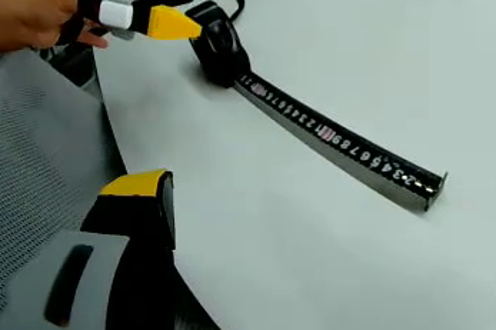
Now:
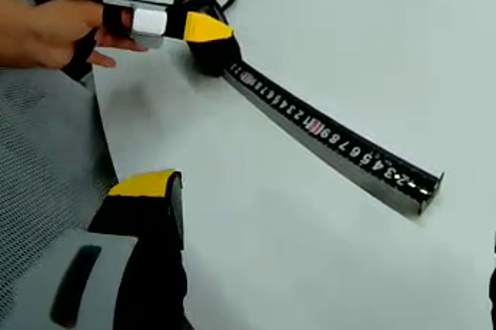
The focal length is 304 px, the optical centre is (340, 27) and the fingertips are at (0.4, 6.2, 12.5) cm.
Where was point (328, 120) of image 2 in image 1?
[339, 128]
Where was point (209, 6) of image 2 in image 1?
[221, 20]
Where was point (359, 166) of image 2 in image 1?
[369, 169]
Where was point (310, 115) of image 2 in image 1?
[322, 123]
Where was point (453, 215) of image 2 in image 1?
[458, 213]
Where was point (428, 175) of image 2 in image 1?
[432, 174]
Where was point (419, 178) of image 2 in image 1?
[424, 178]
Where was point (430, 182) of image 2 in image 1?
[435, 181]
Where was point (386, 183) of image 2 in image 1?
[395, 183]
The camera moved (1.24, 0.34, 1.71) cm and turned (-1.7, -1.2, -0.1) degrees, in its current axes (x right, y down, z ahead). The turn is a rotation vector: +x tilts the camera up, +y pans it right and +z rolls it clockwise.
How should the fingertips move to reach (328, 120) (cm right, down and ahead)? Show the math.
Same point in image 1: (339, 128)
Lens distortion: small
With the camera's turn undone = (339, 128) rotated by (1.7, 1.2, 0.1) degrees = (345, 118)
Disparity in x = 345 - 328 = 17 px
Pixels from centre = 345 - 340 = 5 px
Depth = (focal length × move right - pixels from centre × move ahead) / disparity = (304 × 1.24 - 5 × 1.71) / 17 = (376.96 - 8.55) / 17 = 368.41 / 17 = 21.7 cm
Right of the camera ≈ -0.9 cm
Down from the camera ≈ 6.8 cm
From the fingertips = (right, down, depth) - fingertips = (-0.9, 6.8, 21.7) - (0.4, 6.2, 12.5) = (-1.3, 0.6, 9.2) cm
If I closed now, would that point be between the fingertips? no
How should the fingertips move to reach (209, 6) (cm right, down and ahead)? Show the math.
Same point in image 1: (221, 20)
Lens distortion: too large to triangulate
Estimated depth ≈ 29.0 cm
Right of the camera ≈ -13.4 cm
Down from the camera ≈ -2.2 cm
From the fingertips = (right, down, depth) - fingertips = (-13.4, -2.2, 29.0) - (0.4, 6.2, 12.5) = (-13.8, -8.4, 16.5) cm
If I closed now, would that point be between the fingertips? no
